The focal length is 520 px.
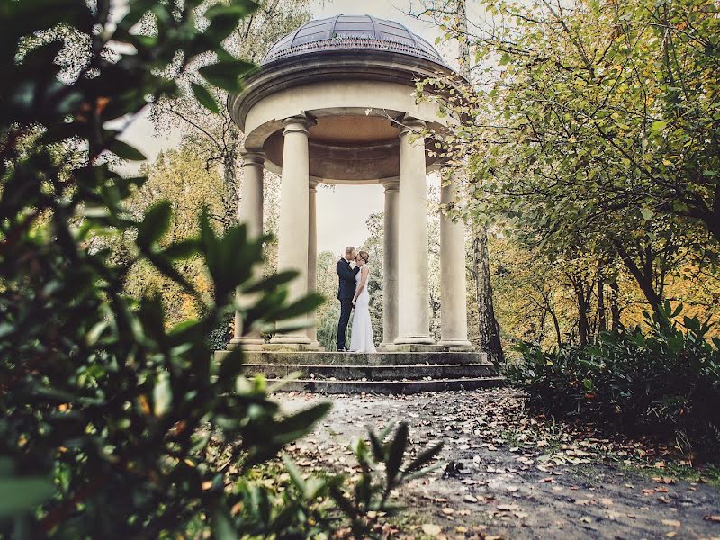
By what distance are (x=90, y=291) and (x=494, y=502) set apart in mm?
4163

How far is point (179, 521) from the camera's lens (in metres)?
0.90

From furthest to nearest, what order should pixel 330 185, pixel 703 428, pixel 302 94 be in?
1. pixel 330 185
2. pixel 302 94
3. pixel 703 428

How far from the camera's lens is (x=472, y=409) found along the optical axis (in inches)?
348

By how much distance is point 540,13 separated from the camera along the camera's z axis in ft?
24.9

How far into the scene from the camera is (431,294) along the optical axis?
4164 cm

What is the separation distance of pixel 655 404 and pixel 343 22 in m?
14.3

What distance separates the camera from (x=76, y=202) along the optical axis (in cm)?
80

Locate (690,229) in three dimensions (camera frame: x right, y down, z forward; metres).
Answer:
(5.82, -0.71, 9.26)

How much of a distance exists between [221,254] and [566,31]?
7.48 meters

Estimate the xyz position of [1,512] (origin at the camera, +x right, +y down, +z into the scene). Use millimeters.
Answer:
(-314, 212, 446)

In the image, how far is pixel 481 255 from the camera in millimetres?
17991

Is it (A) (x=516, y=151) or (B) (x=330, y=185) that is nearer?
(A) (x=516, y=151)

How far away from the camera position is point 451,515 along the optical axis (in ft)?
13.2

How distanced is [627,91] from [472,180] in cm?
250

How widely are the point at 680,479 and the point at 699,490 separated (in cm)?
39

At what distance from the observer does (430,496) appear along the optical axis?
4.47 m

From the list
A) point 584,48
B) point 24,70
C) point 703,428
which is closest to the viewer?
point 24,70

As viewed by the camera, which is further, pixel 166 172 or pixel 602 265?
pixel 166 172

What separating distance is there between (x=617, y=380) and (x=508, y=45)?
490 cm

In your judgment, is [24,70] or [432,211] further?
[432,211]

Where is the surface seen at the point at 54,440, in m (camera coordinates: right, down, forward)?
(-0.45, 0.25, 0.75)

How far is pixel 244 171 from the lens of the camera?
16.1 meters
